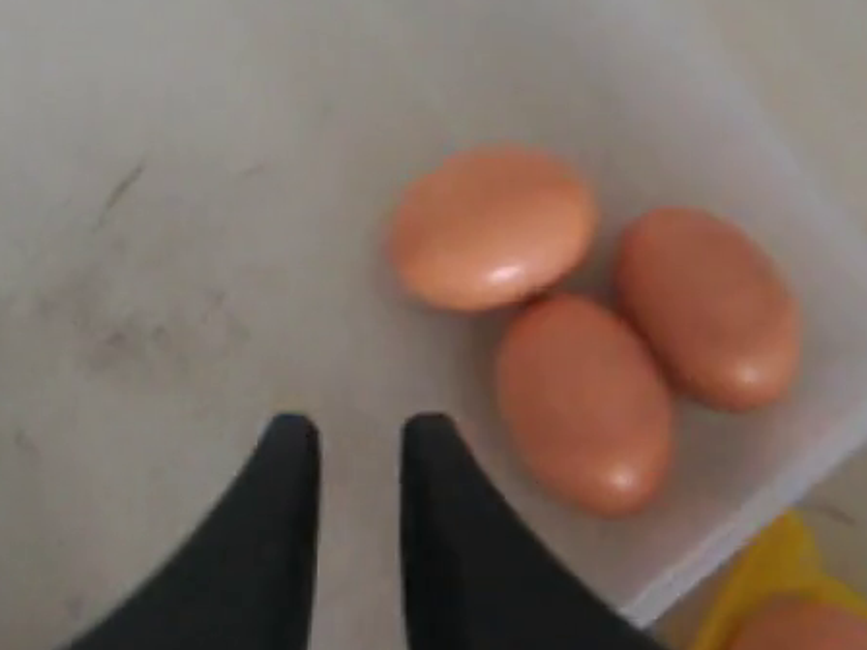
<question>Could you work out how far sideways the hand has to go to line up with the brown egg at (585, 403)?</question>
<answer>Approximately 5.4 cm right.</answer>
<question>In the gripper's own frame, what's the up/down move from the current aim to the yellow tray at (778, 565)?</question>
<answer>10.9 cm down in the tool frame.</answer>
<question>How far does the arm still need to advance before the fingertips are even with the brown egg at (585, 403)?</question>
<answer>That'd be 10.9 cm.</answer>
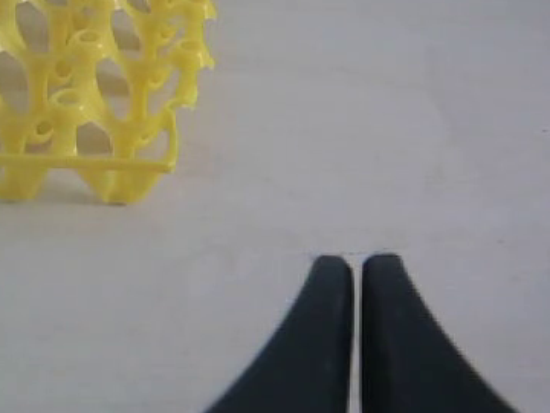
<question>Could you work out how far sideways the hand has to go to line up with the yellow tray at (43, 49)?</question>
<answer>Approximately 18.4 cm left.</answer>
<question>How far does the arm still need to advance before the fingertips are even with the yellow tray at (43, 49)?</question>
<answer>That'd be 32.3 cm.</answer>
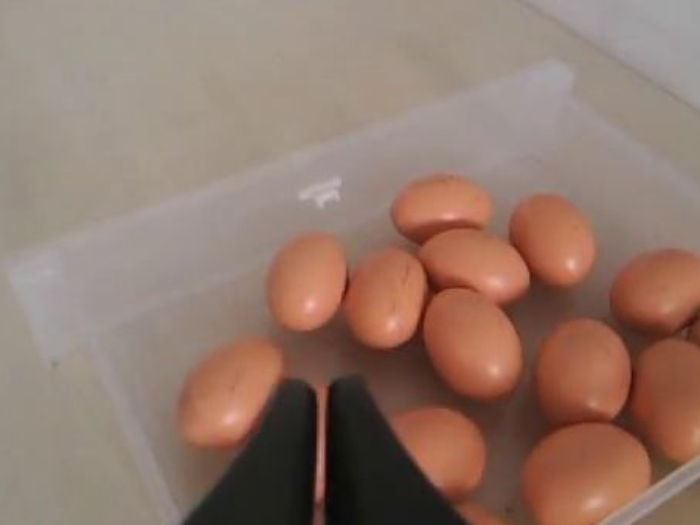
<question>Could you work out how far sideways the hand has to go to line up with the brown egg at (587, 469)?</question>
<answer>Approximately 10.6 cm right.</answer>
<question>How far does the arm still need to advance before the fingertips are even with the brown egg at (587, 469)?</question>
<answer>That'd be 15.5 cm.</answer>
